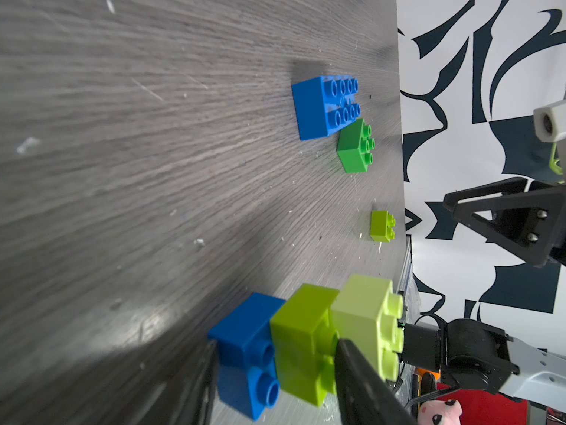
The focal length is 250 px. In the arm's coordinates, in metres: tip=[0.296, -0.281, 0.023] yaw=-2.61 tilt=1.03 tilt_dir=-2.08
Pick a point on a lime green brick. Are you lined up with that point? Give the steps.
Lime green brick: pixel (300, 347)
Spot straight below the gripper: (269, 355)
Offset right in the picture ≈ -0.004 m
Offset up in the picture ≈ 0.009 m
Picture right, in the arm's axes = (cos(yaw), sin(yaw)) = (cos(-2.61), sin(-2.61)) = (-0.862, -0.507)
Picture up, in the arm's axes = (-sin(yaw), cos(yaw)) = (0.507, -0.862)
Move = offset right * picture right + offset up * picture up = -0.004 * (-0.862, -0.507) + 0.009 * (0.507, -0.862) = (0.008, -0.006) m
Target = tip + move = (0.296, -0.281) + (0.008, -0.006) = (0.304, -0.287) m
Length of the move = sqrt(0.008^2 + (-0.006)^2) = 0.010 m
Lined up (within 0.02 m)? 0.010 < 0.02, so yes
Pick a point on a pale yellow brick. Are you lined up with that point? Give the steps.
Pale yellow brick: pixel (361, 308)
Spot straight below the gripper: (269, 355)
Offset right in the picture ≈ 0.014 m
Offset up in the picture ≈ 0.020 m
Picture right, in the arm's axes = (cos(yaw), sin(yaw)) = (cos(-2.61), sin(-2.61)) = (-0.862, -0.507)
Picture up, in the arm's axes = (-sin(yaw), cos(yaw)) = (0.507, -0.862)
Move = offset right * picture right + offset up * picture up = 0.014 * (-0.862, -0.507) + 0.020 * (0.507, -0.862) = (-0.002, -0.024) m
Target = tip + move = (0.296, -0.281) + (-0.002, -0.024) = (0.294, -0.305) m
Length of the move = sqrt((-0.002)^2 + (-0.024)^2) = 0.024 m
Lined up (within 0.02 m)? 0.024 >= 0.02, so no
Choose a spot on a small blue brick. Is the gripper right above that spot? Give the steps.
Small blue brick: pixel (245, 347)
Spot straight below the gripper: (269, 355)
Offset right in the picture ≈ -0.017 m
Offset up in the picture ≈ 0.012 m
Picture right, in the arm's axes = (cos(yaw), sin(yaw)) = (cos(-2.61), sin(-2.61)) = (-0.862, -0.507)
Picture up, in the arm's axes = (-sin(yaw), cos(yaw)) = (0.507, -0.862)
Move = offset right * picture right + offset up * picture up = -0.017 * (-0.862, -0.507) + 0.012 * (0.507, -0.862) = (0.021, -0.002) m
Target = tip + move = (0.296, -0.281) + (0.021, -0.002) = (0.317, -0.283) m
Length of the move = sqrt(0.021^2 + (-0.002)^2) = 0.021 m
Lined up (within 0.02 m)? 0.021 >= 0.02, so no
